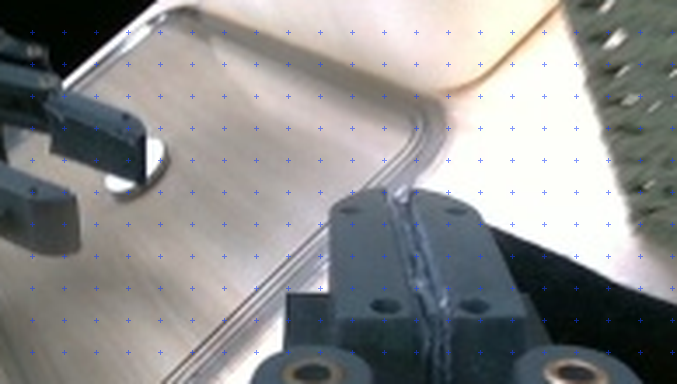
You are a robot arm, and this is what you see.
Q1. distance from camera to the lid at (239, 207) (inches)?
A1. 13.1 inches

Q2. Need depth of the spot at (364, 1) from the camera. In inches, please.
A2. 11.6 inches

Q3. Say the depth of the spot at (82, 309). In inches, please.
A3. 13.3 inches

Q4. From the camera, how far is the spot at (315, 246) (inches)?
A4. 11.5 inches

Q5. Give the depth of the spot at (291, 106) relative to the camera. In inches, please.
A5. 14.4 inches

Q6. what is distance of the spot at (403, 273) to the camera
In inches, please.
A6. 3.4 inches

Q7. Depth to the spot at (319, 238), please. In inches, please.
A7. 11.5 inches

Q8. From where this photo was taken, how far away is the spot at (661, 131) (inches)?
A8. 7.2 inches

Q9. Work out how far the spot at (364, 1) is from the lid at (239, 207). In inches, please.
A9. 4.1 inches

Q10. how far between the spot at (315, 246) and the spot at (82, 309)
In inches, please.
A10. 4.7 inches

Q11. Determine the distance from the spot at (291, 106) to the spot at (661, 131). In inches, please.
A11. 8.3 inches

